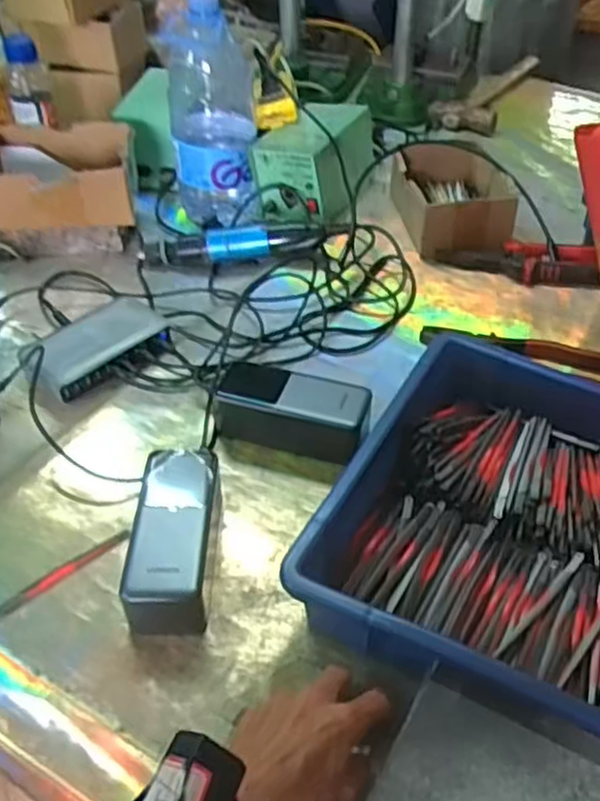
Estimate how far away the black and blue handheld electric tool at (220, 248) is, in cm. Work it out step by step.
Edges: (141, 252), (323, 238)
Real span across the line of sight ≈ 20.5 cm
Span in the image = √((323 - 141)² + (252 - 238)²) = 183 px
Focal length ≈ 720 px
Distance from the camera = focal length · real span / span in the image = 720 · 20.5 / 183 = 80.7 cm
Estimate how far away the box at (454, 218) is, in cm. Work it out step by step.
Edges: (390, 199), (519, 199)
Real span across the line of sight ≈ 15.5 cm
Span in the image = 519 - 390 = 129 px
Distance from the camera = focal length · real span / span in the image = 720 · 15.5 / 129 = 86.5 cm
